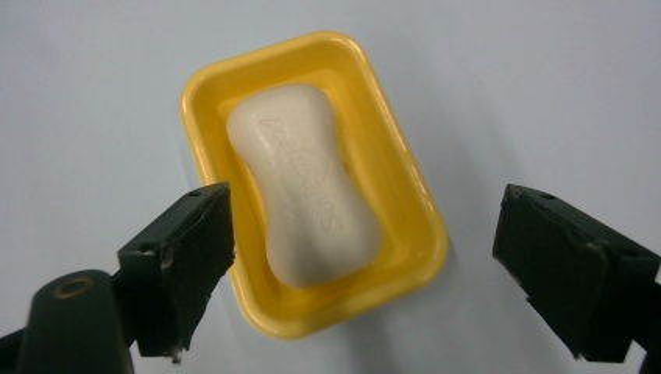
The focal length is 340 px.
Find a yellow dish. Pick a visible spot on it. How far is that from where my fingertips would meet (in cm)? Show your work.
Where the fingertips would meet: at (356, 206), depth ≈ 11.2 cm
Yellow dish: at (320, 59), depth ≈ 17.3 cm
Ahead = object depth - fingertip depth = 17.3 - 11.2 = 6.1 cm
Right of the fingertips ≈ -1.4 cm
Down from the fingertips ≈ -7.1 cm
Total distance = √(ahead² + right² + down²) = √(6.1² + (-1.4)² + (-7.1)²) = 9.5 cm
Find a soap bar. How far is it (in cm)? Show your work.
Position in the image: (321, 223)
Edge pixels: (263, 93), (337, 278)
Apparent size = √((337 - 263)² + (278 - 93)²) = 199 px
Real size ≈ 8.7 cm
Distance from the camera = focal length · real size / apparent size = 340 · 8.7 / 199 = 14.9 cm
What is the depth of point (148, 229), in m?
0.07
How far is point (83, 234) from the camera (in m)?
0.17
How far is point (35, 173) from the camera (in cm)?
18.1
